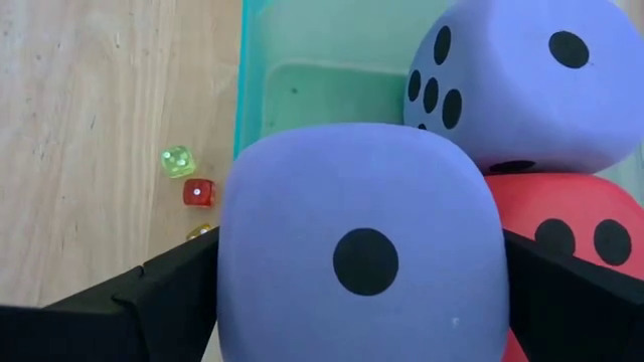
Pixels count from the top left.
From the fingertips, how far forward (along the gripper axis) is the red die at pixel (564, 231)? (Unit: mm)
9 mm.
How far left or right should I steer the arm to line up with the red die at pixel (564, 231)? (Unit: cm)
Right: 7.7 cm.
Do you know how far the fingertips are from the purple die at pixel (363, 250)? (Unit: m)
0.032 m.
